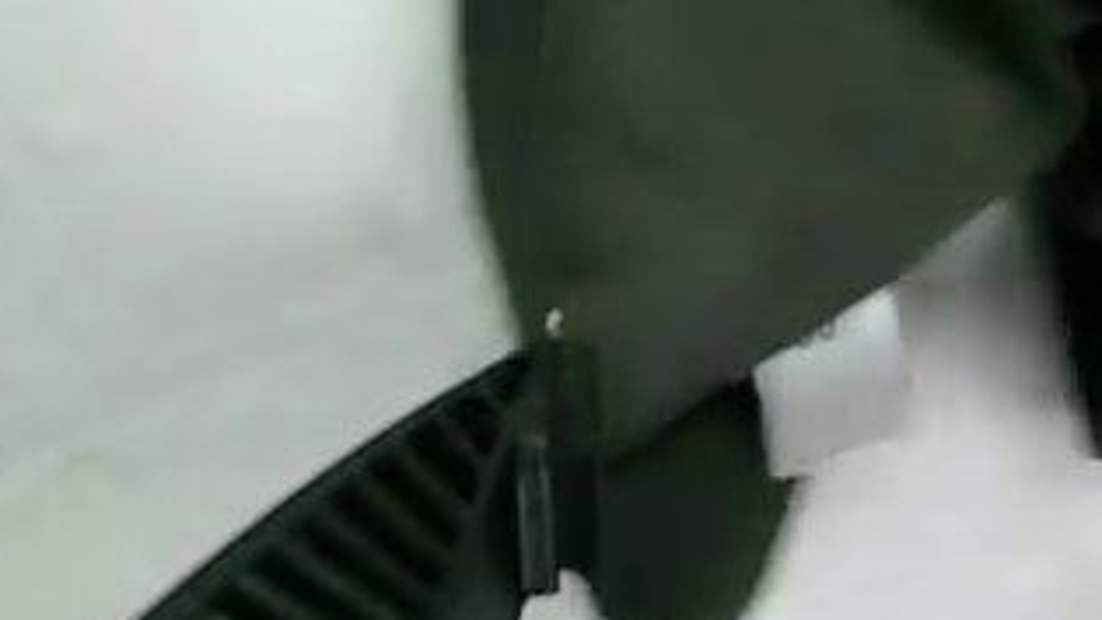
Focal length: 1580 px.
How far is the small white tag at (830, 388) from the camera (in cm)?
15.8
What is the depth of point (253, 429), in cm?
18.5
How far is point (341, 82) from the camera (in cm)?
17.7
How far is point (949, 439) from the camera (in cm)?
17.1
